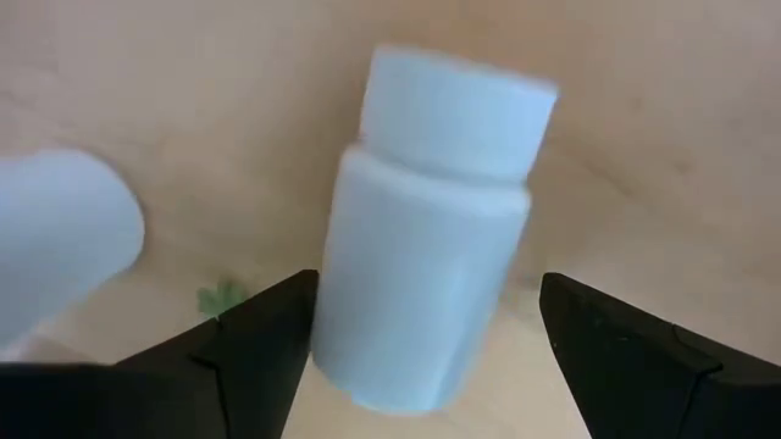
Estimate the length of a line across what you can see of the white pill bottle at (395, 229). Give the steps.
True span ≈ 4.1 cm
Edge pixels: (330, 213), (513, 258)
Span in pixels = √((513 − 330)² + (258 − 213)²) = 188 px
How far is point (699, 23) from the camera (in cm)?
8.8
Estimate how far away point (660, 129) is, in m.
0.096
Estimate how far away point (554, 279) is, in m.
0.100
